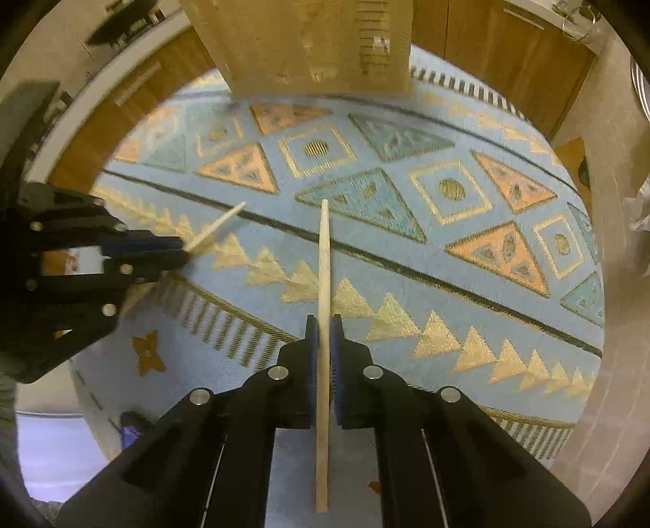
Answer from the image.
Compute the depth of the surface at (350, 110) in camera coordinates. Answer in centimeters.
Roughly 17.9 cm

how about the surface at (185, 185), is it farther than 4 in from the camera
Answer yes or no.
Yes

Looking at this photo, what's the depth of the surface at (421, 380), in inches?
Roughly 4.8 in

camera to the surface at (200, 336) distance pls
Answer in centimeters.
Roughly 14.7 cm

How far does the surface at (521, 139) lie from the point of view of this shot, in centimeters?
Roughly 15.0 cm

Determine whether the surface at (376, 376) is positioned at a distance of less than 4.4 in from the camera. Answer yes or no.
Yes

